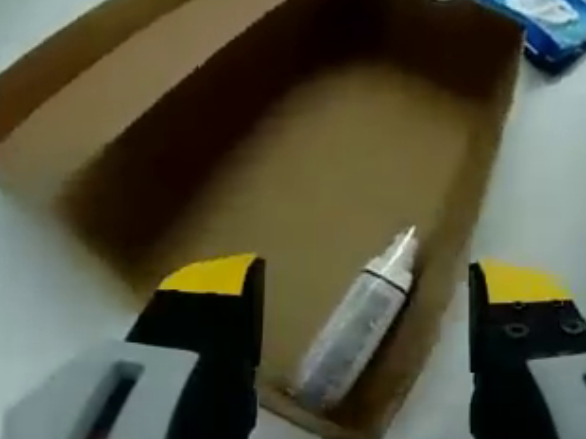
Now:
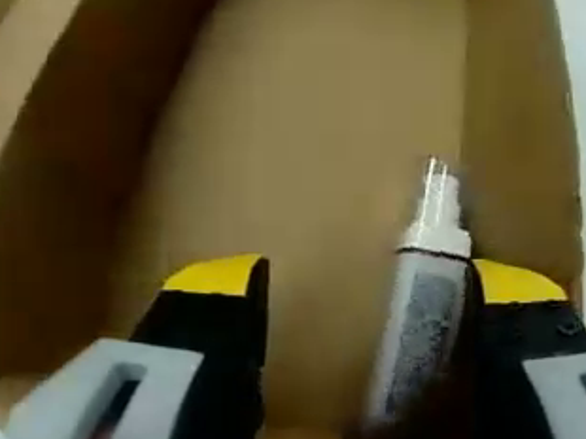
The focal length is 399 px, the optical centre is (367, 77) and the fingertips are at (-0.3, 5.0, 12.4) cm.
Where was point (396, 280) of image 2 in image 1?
[353, 291]
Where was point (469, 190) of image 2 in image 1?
[426, 254]
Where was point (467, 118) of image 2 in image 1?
[441, 212]
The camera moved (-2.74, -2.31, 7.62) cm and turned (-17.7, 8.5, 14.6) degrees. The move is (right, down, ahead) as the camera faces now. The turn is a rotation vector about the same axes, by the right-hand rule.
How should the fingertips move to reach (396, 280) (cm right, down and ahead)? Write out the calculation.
Same point in image 1: (353, 291)
Lens distortion: large, but it mostly cancels out here
Without the rotation = (353, 291) rotated by (17.7, -8.5, -14.6) degrees = (333, 157)
Disparity in y = 157 - 280 = -123 px
Pixels from centre = 157 - 77 = 80 px
Depth = (focal length * move down - pixels from centre * move ahead) / disparity = (399 * (-2.31) - 80 * 7.62) / (-123) = (-921.69 - 609.6) / (-123) = -1531.29 / (-123) = 12.4 cm
Right of the camera ~ 1.0 cm
Down from the camera ~ 7.0 cm
Offset = (right, down, depth) - fingertips = (1.0, 7.0, 12.4) - (-0.3, 5.0, 12.4) = (1.3, 2.0, 0.0) cm
Would the fingertips close on that exact spot? no
